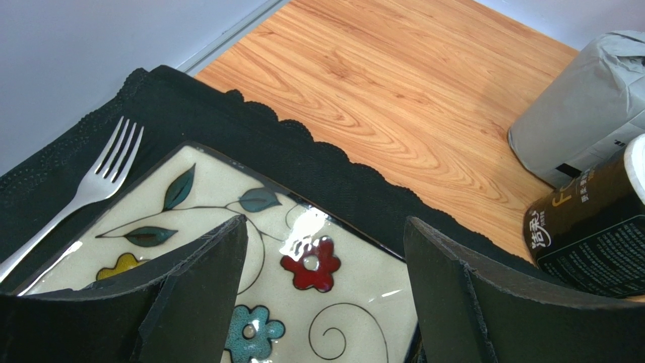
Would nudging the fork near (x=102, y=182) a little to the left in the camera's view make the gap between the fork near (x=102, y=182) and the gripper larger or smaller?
Larger.
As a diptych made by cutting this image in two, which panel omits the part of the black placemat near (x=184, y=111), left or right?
Right.
